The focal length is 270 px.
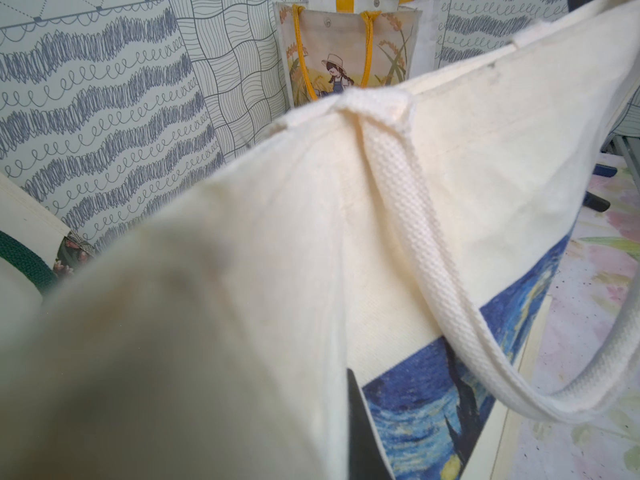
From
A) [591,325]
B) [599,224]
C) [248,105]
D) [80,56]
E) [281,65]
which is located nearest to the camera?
[591,325]

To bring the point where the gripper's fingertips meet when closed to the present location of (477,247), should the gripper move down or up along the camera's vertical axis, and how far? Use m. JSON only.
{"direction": "up", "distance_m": 0.045}

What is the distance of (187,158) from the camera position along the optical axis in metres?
0.510

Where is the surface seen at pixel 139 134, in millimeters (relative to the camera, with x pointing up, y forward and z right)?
(152, 428, -276)

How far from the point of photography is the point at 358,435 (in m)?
0.067

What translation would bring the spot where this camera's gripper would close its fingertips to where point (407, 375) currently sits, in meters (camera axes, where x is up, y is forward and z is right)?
(-0.006, 0.017, 0.032)

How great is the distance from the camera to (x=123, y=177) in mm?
426

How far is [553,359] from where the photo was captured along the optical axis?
0.905 feet

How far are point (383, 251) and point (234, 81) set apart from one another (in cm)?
57.9

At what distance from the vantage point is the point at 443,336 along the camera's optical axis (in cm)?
11.1

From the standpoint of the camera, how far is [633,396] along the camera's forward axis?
9.74 inches

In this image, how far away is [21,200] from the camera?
0.280m

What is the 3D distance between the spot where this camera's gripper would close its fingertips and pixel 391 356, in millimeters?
27

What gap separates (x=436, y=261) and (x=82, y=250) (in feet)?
1.324

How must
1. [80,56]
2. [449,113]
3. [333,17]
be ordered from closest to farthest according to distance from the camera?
[449,113]
[80,56]
[333,17]

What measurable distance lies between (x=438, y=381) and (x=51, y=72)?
19.10 inches

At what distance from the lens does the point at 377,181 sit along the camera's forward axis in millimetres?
83

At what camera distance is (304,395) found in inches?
3.09

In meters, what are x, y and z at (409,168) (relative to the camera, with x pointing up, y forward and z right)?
(0.021, 0.082, 0.028)

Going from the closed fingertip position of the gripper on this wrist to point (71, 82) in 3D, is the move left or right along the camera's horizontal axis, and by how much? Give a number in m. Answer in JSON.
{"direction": "left", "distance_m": 0.310}

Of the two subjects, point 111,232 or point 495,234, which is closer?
point 495,234

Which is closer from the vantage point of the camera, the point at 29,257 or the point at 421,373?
the point at 421,373

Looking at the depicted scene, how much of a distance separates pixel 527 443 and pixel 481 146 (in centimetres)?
26.8

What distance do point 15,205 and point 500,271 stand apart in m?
0.412

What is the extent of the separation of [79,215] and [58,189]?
41 millimetres

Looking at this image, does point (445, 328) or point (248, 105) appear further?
point (248, 105)

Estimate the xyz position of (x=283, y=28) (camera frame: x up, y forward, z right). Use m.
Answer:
(0.403, 0.542, -0.073)
